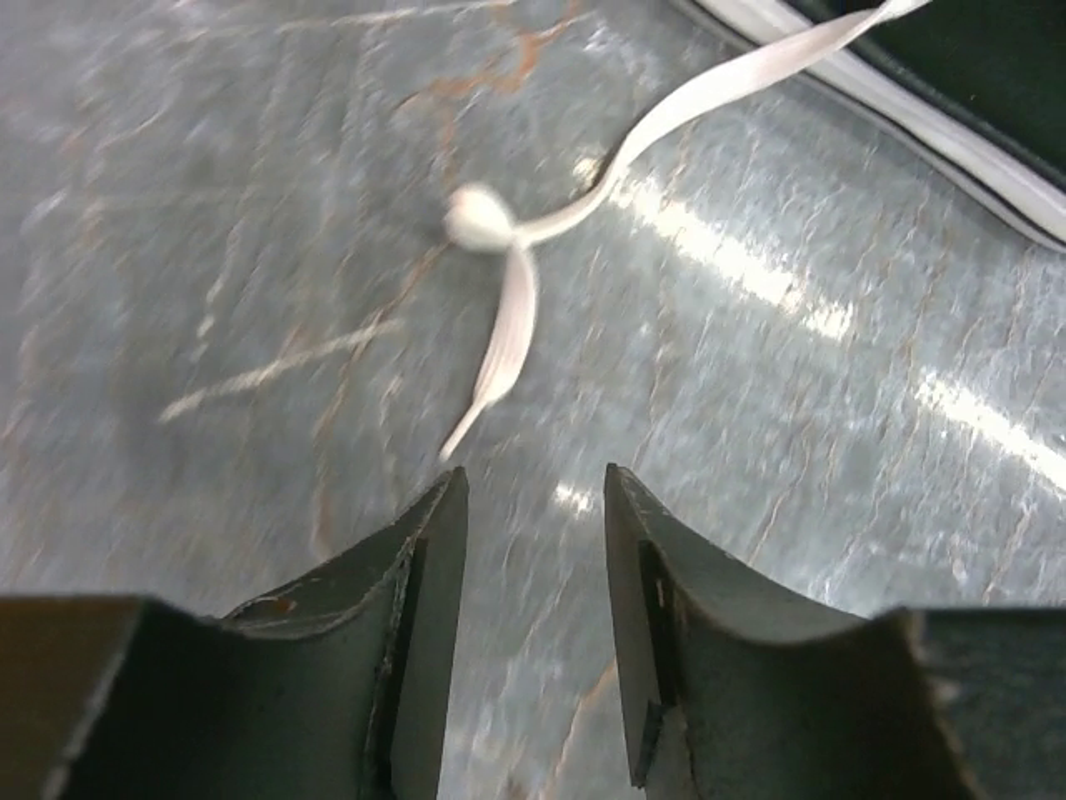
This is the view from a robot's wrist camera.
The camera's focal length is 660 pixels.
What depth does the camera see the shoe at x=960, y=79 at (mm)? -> 161
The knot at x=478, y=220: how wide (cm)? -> 1.8
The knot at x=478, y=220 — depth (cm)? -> 17.7
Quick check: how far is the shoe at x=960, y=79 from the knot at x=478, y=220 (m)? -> 0.126
